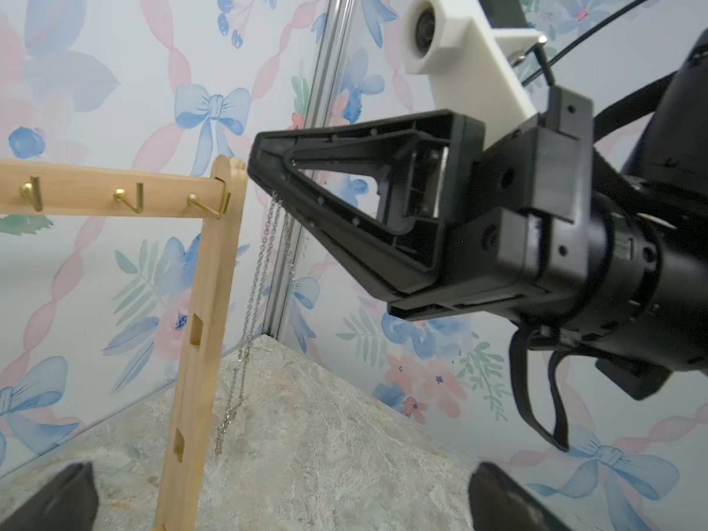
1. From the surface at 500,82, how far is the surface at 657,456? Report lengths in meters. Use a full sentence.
The vector from the surface at 500,82 to the surface at 657,456 has a length of 0.644 m.
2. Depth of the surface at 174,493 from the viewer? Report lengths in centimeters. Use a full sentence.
The surface at 174,493 has a depth from the camera of 28.4 cm.
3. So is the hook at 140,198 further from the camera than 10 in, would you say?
no
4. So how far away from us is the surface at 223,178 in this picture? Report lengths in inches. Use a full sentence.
From where the picture was taken, the surface at 223,178 is about 8.9 in away.
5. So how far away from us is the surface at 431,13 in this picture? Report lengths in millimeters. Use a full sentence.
The estimated depth of the surface at 431,13 from the camera is 181 mm.
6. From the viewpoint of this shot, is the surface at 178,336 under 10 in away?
no
